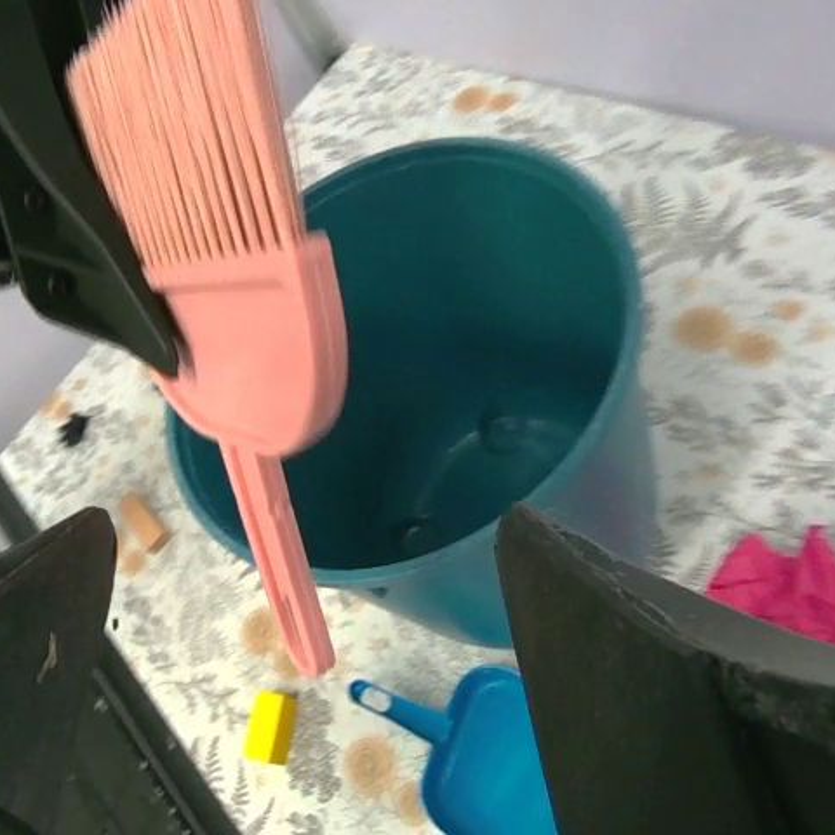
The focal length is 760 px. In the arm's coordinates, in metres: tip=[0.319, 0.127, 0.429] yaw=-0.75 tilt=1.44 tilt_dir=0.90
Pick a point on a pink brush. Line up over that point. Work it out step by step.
Pink brush: pixel (171, 70)
Spot straight below the gripper: (641, 762)
Offset right in the image ≈ -0.007 m
Offset up in the image ≈ 0.089 m
Image right, in the arm's axes = (cos(yaw), sin(yaw)) = (cos(-0.75), sin(-0.75)) = (0.732, -0.682)
Image up, in the arm's axes = (-sin(yaw), cos(yaw)) = (0.682, 0.732)
Move = offset right * image right + offset up * image up = -0.007 * (0.732, -0.682) + 0.089 * (0.682, 0.732) = (0.056, 0.070) m
Target = tip + move = (0.319, 0.127) + (0.056, 0.070) = (0.375, 0.197) m
Length of the move = sqrt(0.056^2 + 0.070^2) = 0.090 m
Already lined up (within 0.02 m)? 0.090 >= 0.02, so no
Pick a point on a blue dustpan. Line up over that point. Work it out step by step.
Blue dustpan: pixel (484, 792)
Spot straight below the gripper: (641, 762)
Offset right in the image ≈ -0.102 m
Offset up in the image ≈ -0.013 m
Image right, in the arm's axes = (cos(yaw), sin(yaw)) = (cos(-0.75), sin(-0.75)) = (0.732, -0.682)
Image up, in the arm's axes = (-sin(yaw), cos(yaw)) = (0.682, 0.732)
Move = offset right * image right + offset up * image up = -0.102 * (0.732, -0.682) + (-0.013) * (0.682, 0.732) = (-0.084, 0.060) m
Target = tip + move = (0.319, 0.127) + (-0.084, 0.060) = (0.235, 0.187) m
Length of the move = sqrt((-0.084)^2 + 0.060^2) = 0.103 m
Already lined up (within 0.02 m)? 0.103 >= 0.02, so no
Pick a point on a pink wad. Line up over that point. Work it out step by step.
Pink wad: pixel (802, 592)
Spot straight below the gripper: (641, 762)
Offset right in the image ≈ 0.112 m
Offset up in the image ≈ 0.080 m
Image right, in the arm's axes = (cos(yaw), sin(yaw)) = (cos(-0.75), sin(-0.75)) = (0.732, -0.682)
Image up, in the arm's axes = (-sin(yaw), cos(yaw)) = (0.682, 0.732)
Move = offset right * image right + offset up * image up = 0.112 * (0.732, -0.682) + 0.080 * (0.682, 0.732) = (0.137, -0.018) m
Target = tip + move = (0.319, 0.127) + (0.137, -0.018) = (0.456, 0.109) m
Length of the move = sqrt(0.137^2 + (-0.018)^2) = 0.138 m
Already lined up (within 0.02 m)? 0.138 >= 0.02, so no
